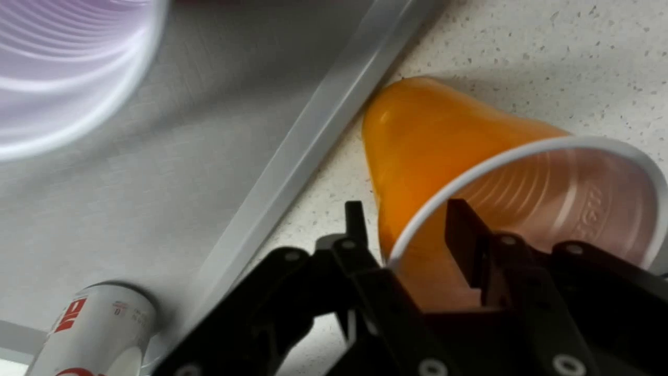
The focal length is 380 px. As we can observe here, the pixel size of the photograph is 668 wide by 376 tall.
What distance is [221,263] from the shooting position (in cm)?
24.9

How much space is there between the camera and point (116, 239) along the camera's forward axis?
0.24 meters

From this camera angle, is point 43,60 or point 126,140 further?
point 126,140

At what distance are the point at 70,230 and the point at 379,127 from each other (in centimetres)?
19.6

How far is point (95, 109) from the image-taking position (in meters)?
0.20

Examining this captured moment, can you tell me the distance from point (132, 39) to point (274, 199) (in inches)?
4.15

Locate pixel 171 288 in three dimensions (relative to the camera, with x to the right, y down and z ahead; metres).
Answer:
(-0.115, 0.073, 0.265)

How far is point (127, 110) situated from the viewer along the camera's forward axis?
0.20 meters

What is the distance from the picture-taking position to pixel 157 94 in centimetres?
19.4

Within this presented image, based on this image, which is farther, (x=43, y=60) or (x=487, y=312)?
(x=43, y=60)

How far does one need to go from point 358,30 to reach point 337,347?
25.4 centimetres

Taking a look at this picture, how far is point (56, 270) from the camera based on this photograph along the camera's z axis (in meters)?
0.25

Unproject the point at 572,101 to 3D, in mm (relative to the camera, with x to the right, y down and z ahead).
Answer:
(137, -48, 222)

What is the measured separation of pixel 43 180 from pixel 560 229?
0.880 ft

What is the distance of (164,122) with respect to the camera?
202 millimetres

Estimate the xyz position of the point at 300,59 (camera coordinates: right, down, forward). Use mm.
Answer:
(-19, -63, 192)

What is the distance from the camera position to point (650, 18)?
0.658ft

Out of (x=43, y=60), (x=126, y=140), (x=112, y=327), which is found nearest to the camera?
(x=43, y=60)

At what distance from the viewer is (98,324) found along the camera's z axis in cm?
22.8

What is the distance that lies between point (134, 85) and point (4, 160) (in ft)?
0.28

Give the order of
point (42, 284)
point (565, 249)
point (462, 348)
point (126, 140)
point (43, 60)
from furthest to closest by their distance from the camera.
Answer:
point (42, 284) → point (126, 140) → point (43, 60) → point (565, 249) → point (462, 348)

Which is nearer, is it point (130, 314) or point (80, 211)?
point (80, 211)

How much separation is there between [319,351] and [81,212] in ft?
0.69
